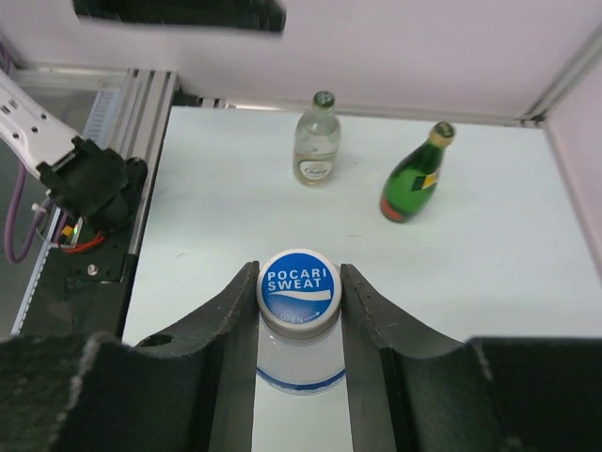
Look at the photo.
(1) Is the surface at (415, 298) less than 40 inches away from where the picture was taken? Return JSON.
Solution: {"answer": true}
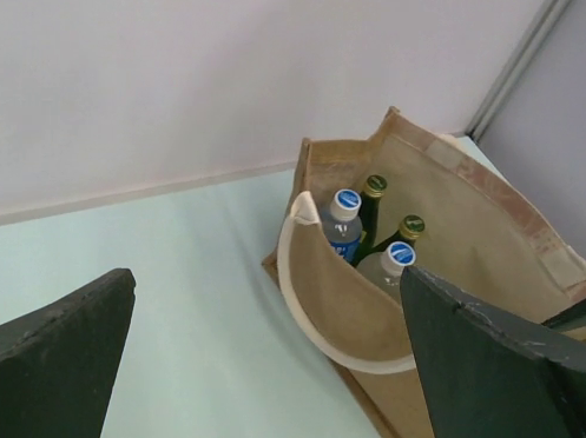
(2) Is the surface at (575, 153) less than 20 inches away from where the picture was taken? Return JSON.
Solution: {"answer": false}
